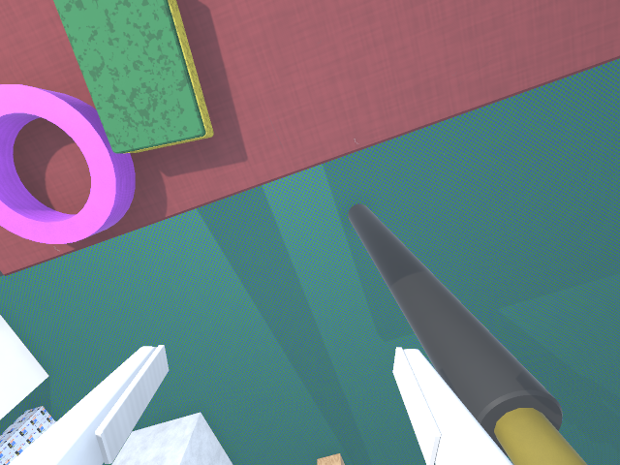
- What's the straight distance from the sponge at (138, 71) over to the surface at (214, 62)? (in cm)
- 5.0 centimetres
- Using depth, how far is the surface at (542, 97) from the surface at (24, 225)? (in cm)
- 142.9 centimetres
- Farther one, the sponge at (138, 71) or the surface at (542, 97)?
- the surface at (542, 97)
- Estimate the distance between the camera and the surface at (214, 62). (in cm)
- 19.9 centimetres
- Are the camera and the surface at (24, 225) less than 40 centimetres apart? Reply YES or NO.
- YES
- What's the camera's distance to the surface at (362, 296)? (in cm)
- 126.1 centimetres
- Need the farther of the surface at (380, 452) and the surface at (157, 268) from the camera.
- the surface at (380, 452)
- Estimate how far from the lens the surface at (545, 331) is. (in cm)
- 133.2 centimetres
